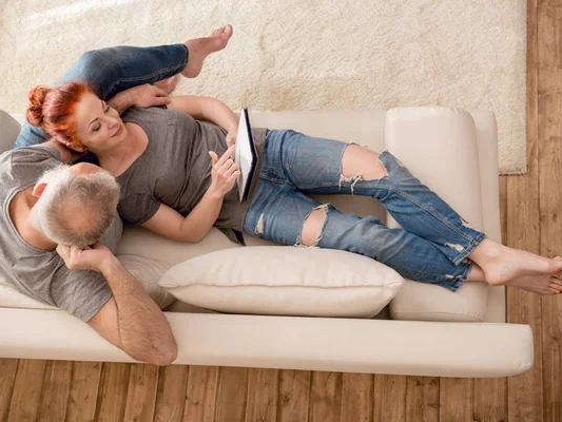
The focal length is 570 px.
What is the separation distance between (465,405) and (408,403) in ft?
0.66

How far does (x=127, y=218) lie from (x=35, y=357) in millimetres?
472

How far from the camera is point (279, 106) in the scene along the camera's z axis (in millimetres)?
2473

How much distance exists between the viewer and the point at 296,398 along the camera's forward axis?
207 cm

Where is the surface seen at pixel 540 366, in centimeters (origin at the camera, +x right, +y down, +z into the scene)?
(94, 56, 205)

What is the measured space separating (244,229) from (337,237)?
0.31m

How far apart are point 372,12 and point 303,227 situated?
1.31 metres

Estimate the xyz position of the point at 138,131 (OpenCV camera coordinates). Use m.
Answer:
(-0.44, -0.25, 1.77)

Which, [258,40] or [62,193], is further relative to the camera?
[258,40]

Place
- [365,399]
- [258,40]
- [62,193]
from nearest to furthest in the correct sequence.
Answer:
[62,193] < [365,399] < [258,40]

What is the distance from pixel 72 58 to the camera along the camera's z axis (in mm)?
2597

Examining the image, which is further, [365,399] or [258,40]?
[258,40]

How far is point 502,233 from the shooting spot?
223cm

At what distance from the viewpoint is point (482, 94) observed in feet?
7.85

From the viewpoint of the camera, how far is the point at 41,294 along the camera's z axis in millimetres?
1463

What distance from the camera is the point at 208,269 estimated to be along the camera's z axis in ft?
4.87

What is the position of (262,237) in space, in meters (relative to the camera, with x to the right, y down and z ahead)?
(-0.06, 0.08, 1.79)

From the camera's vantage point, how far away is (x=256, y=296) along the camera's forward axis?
144 centimetres

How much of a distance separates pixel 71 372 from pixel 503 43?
223 cm

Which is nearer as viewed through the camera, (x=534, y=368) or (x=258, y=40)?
(x=534, y=368)

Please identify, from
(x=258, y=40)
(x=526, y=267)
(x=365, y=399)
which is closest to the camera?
(x=526, y=267)

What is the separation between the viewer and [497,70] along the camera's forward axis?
7.94 feet

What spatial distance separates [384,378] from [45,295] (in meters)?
1.21
